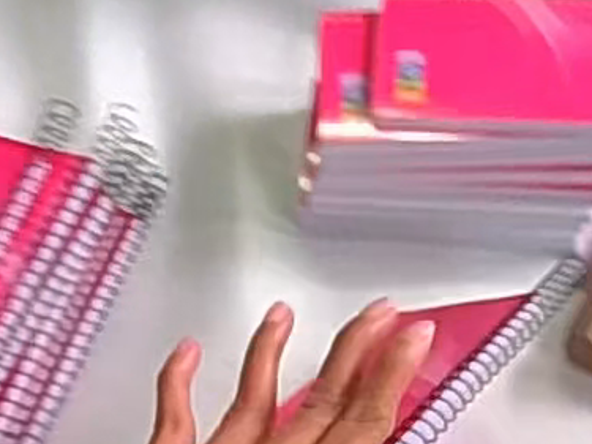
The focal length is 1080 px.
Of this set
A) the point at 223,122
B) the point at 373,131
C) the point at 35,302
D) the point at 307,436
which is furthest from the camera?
the point at 223,122

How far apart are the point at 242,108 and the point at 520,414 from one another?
218 mm

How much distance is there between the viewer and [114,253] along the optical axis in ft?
1.603

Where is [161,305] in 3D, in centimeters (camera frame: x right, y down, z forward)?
(-6.1, 3.8, 49.1)

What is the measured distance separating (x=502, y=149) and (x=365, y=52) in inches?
3.06

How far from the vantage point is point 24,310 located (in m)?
0.428

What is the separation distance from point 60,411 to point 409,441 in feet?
0.571

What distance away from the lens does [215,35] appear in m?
0.596

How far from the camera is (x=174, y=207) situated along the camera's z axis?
0.521 meters

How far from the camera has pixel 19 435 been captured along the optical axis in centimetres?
43.5

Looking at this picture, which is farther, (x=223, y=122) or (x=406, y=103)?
(x=223, y=122)

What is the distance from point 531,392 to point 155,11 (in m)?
0.297

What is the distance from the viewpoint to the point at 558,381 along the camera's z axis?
467 millimetres

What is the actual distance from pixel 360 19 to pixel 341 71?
3.2 cm

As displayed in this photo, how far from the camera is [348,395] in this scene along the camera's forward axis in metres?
0.360

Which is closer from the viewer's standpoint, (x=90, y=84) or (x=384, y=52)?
(x=384, y=52)

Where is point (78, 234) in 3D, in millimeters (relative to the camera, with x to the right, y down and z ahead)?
(-92, 5, 454)

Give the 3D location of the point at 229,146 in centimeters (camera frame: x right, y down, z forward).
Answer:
(-3.4, -3.8, 55.1)

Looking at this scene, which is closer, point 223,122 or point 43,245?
point 43,245

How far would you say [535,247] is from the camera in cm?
49.3

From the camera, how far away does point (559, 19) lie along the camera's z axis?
0.499 metres

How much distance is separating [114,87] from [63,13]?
6.3 centimetres

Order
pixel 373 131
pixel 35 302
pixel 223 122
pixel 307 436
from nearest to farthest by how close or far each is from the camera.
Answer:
1. pixel 307 436
2. pixel 35 302
3. pixel 373 131
4. pixel 223 122
